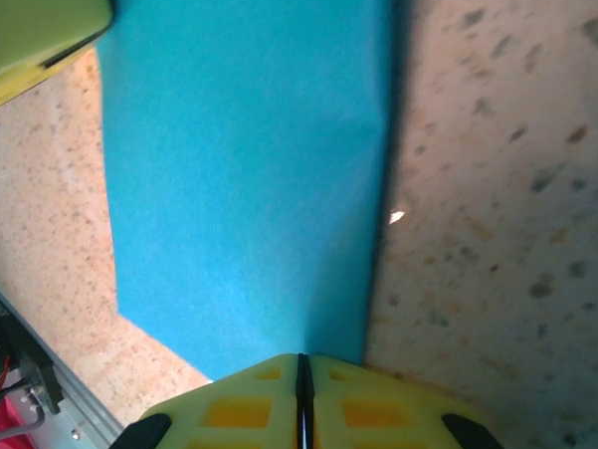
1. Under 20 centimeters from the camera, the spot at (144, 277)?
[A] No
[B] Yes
B
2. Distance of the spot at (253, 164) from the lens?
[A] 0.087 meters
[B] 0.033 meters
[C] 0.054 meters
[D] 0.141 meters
A
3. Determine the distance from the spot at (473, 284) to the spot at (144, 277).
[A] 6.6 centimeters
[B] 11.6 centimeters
B
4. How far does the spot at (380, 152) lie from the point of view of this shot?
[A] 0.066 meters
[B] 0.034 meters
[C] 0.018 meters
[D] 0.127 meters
A
